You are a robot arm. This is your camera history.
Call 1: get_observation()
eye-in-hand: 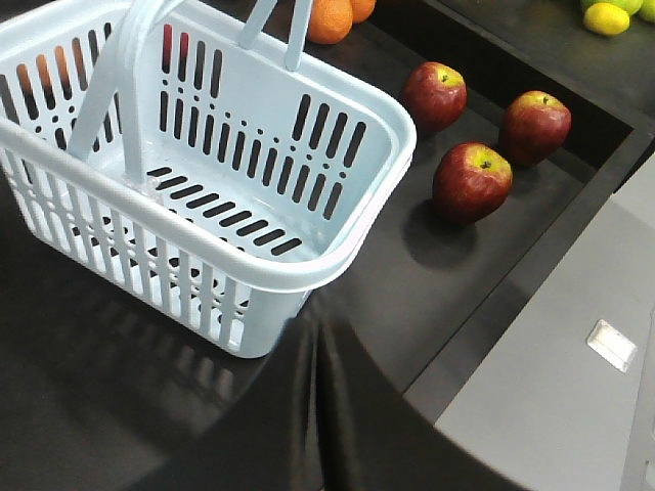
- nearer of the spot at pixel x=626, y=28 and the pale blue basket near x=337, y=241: the pale blue basket near x=337, y=241
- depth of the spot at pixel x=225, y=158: 46.5 cm
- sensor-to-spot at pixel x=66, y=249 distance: 37.1 cm
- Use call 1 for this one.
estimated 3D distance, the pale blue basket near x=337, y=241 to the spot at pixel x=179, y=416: 16.3 cm
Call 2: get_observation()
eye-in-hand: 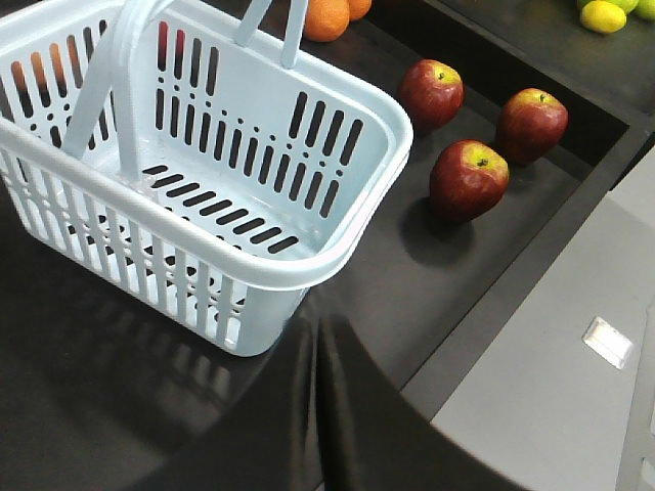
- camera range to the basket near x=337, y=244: 27.3 cm
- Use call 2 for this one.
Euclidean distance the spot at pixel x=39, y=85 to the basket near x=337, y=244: 26.9 cm
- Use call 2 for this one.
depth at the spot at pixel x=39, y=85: 37.9 cm
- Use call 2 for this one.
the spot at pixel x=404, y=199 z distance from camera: 52.9 cm
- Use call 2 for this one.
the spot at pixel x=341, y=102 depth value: 37.7 cm
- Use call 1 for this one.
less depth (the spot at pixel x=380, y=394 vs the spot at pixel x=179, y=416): the spot at pixel x=380, y=394
